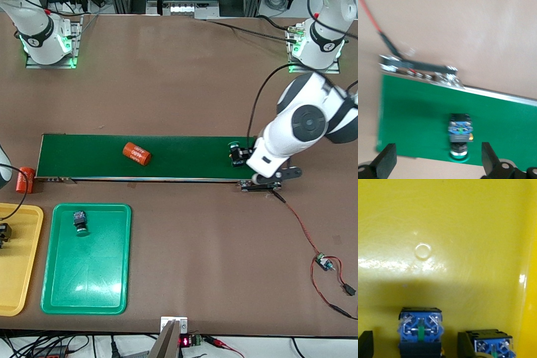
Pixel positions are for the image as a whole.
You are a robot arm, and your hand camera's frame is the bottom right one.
What's the distance from my viewpoint to the blue-and-black button at (420, 341) (centimeters)? Use a full sentence. In camera coordinates, the blue-and-black button at (420, 341) has a depth of 14.3 cm.
Kindly provide the distance between the blue-and-black button at (420, 341) and pixel (362, 336). Report lengths in centimeters. Use a full sentence. Measured in 3D, the distance from the blue-and-black button at (420, 341) to pixel (362, 336) is 4.5 cm.
Which of the two, pixel (362, 336) or pixel (396, 246), is further from the camera? Use a full sentence. In terms of distance to the camera, between pixel (362, 336) and pixel (396, 246) the larger belongs to pixel (396, 246).
From the camera, how far is pixel (462, 244) (centimeters)? Use a full sentence. The distance from the camera to pixel (462, 244) comes out to 18.5 cm.
Looking at this photo, is pixel (467, 352) or pixel (423, 194) farther from where the picture was taken? Use a full sentence. Comparing pixel (423, 194) and pixel (467, 352), the more distant object is pixel (423, 194).
What's the distance to pixel (441, 183) from the camera position (centimeters)? Tell me briefly. Pixel (441, 183) appears at a camera distance of 18.4 cm.
